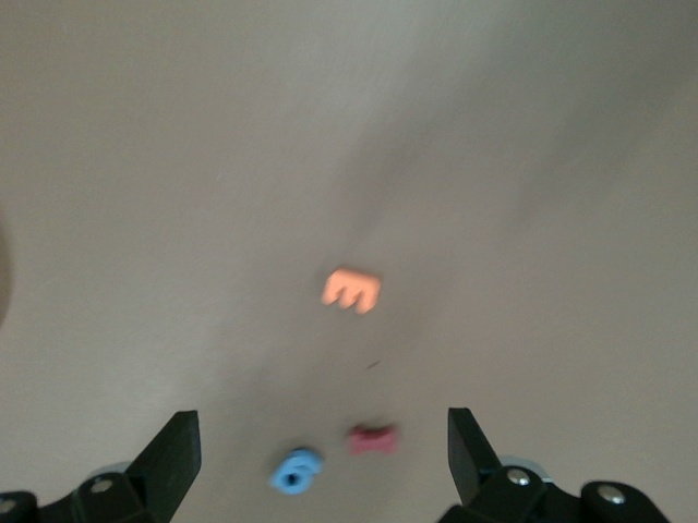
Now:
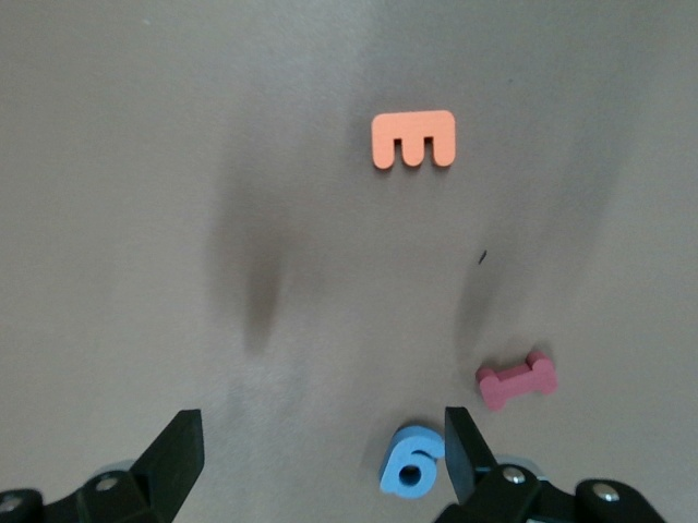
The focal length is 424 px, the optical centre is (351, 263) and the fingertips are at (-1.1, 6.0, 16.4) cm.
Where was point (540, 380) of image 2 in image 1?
[387, 445]
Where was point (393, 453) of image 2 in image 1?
[285, 464]
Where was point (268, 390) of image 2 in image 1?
[220, 406]
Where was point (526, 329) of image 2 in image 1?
[388, 413]
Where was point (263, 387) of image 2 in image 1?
[218, 402]
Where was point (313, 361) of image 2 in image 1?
[252, 397]
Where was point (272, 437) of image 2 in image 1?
[212, 435]
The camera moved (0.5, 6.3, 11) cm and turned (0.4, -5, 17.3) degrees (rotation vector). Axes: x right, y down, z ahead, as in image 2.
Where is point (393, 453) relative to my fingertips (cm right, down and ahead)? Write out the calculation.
Same point in image 1: (285, 464)
Lens distortion: small
Without the rotation = (285, 464) rotated by (-0.4, 5, -17.3) degrees = (385, 472)
Disparity in y = 472 - 453 = 19 px
Pixels from centre = 472 - 263 = 209 px
Depth = (focal length * move down - pixels from centre * move ahead) / disparity = (424 * 6.3 - 209 * 11) / 19 = (2671.2 - 2299) / 19 = 372.2 / 19 = 19.6 cm
Right of the camera: about 2.0 cm
Down from the camera: about 8.9 cm
Offset = (right, down, depth) - fingertips = (2.0, 8.9, 19.6) - (-1.1, 6.0, 16.4) = (3.1, 2.9, 3.2) cm
Between the fingers? no
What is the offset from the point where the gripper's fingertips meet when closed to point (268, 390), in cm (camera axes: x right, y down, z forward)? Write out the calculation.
Same point in image 1: (220, 406)
Lens distortion: small
Without the rotation = (220, 406) rotated by (-0.4, 5, -17.3) degrees = (306, 433)
Disparity in y = 433 - 390 = 43 px
Pixels from centre = 433 - 263 = 170 px
Depth = (focal length * move down - pixels from centre * move ahead) / disparity = (424 * 6.3 - 170 * 11) / 43 = (2671.2 - 1870) / 43 = 801.2 / 43 = 18.6 cm
Right of the camera = (x - centre x) * depth / focal length = (268 - 351) * 18.6 / 424 = -3.6 cm
Down from the camera = (y - centre y) * depth / focal length = (390 - 263) * 18.6 / 424 = 5.6 cm
Offset = (right, down, depth) - fingertips = (-3.6, 5.6, 18.6) - (-1.1, 6.0, 16.4) = (-2.5, -0.4, 2.2) cm
Between the fingers? no
